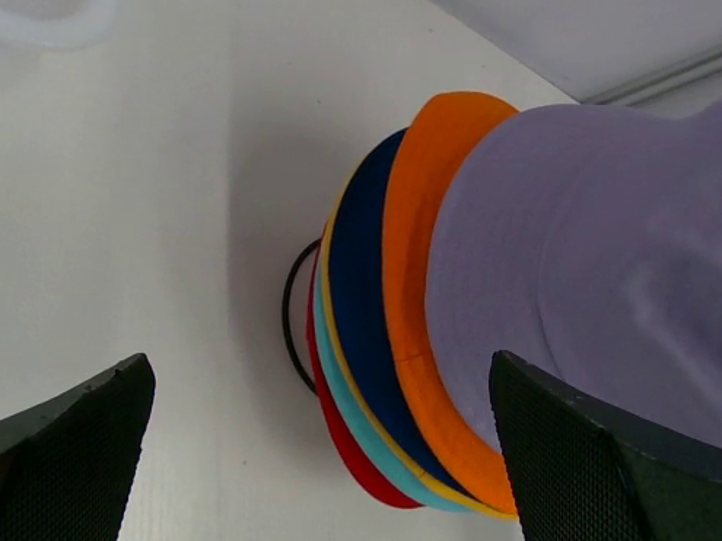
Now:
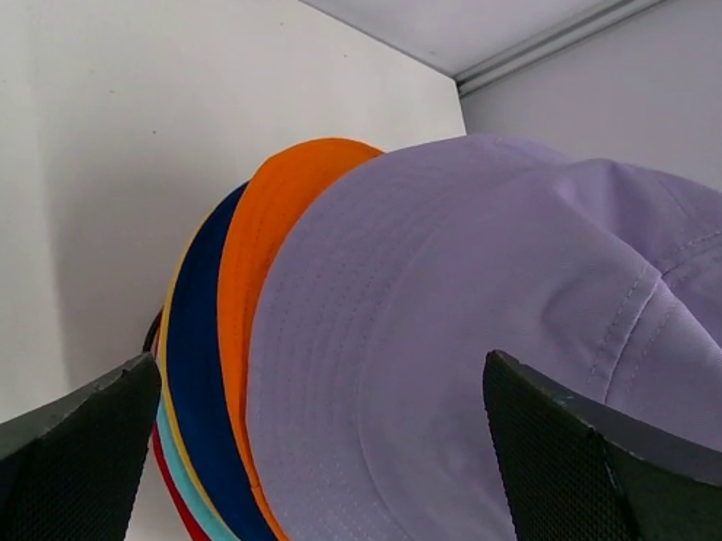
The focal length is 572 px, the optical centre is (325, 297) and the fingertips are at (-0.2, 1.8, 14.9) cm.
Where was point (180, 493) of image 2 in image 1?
[325, 378]
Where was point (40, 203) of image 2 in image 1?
[226, 141]
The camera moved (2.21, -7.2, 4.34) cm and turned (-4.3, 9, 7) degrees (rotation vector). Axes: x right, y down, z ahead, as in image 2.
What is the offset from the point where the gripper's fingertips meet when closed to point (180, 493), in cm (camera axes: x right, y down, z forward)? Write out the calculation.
Match in image 1: (325, 378)
Lens distortion: small
With the camera's turn undone = (325, 378) rotated by (4.3, -9, -7) degrees = (242, 340)
Shift in y = 340 - 493 = -153 px
Pixels from centre = 340 - 297 = 43 px
Depth = (focal length * move down - pixels from centre * move ahead) / shift = (572 * (-7.2) - 43 * 4.34) / (-153) = (-4118.4 - 186.62) / (-153) = -4305.02 / (-153) = 28.1 cm
Right of the camera = (x - centre x) * depth / focal length = (180 - 325) * 28.1 / 572 = -7.1 cm
Down from the camera = (y - centre y) * depth / focal length = (493 - 297) * 28.1 / 572 = 9.6 cm
Offset = (right, down, depth) - fingertips = (-7.1, 9.6, 28.1) - (-0.2, 1.8, 14.9) = (-6.9, 7.8, 13.2) cm
Between the fingers? no
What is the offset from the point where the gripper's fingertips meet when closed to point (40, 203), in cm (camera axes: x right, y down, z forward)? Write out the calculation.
Match in image 1: (226, 141)
Lens distortion: small
With the camera's turn undone = (226, 141) rotated by (4.3, -9, -7) degrees = (104, 106)
Shift in y = 106 - 203 = -97 px
Pixels from centre = 106 - 297 = -191 px
Depth = (focal length * move down - pixels from centre * move ahead) / shift = (572 * (-7.2) - (-191) * 4.34) / (-97) = (-4118.4 - (-828.94)) / (-97) = -3289.46 / (-97) = 33.9 cm
Right of the camera ~ -17.1 cm
Down from the camera ~ -5.7 cm
Offset = (right, down, depth) - fingertips = (-17.1, -5.7, 33.9) - (-0.2, 1.8, 14.9) = (-16.9, -7.5, 19.0) cm
Between the fingers? no
